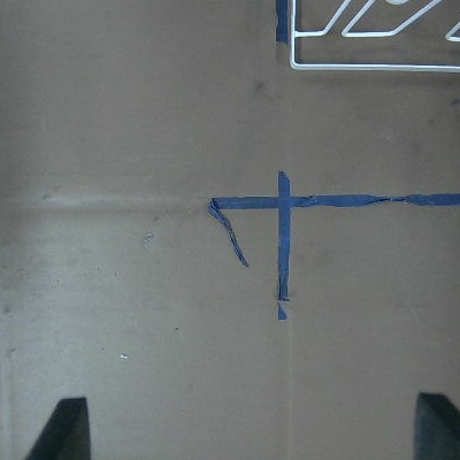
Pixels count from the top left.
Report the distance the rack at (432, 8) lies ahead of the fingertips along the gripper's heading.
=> About 30.7 cm, forward only.
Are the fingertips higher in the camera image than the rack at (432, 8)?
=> No.
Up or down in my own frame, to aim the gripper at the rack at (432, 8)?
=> It's up.
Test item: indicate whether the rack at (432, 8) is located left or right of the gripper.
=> Hmm, right.
